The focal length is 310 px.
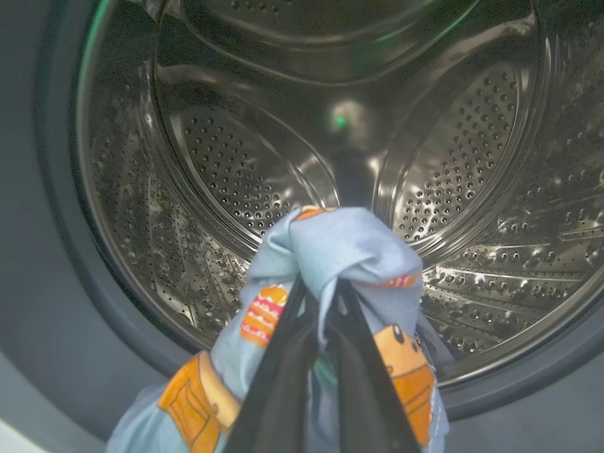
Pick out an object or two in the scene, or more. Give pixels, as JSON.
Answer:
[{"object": "clothes", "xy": [338, 251]}]

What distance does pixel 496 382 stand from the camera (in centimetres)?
17.2

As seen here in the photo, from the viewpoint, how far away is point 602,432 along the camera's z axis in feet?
0.394

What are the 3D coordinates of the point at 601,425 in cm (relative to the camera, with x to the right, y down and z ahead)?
(13.4, 9.0, 12.2)

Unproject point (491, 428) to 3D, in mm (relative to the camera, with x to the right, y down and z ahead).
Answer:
(105, 113, 160)

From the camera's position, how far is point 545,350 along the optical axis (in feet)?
0.529

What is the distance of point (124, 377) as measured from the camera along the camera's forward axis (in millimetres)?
177

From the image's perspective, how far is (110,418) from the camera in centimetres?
16.2

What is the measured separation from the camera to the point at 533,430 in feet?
0.474

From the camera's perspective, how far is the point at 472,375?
0.603 ft

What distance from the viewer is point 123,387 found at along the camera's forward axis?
173mm
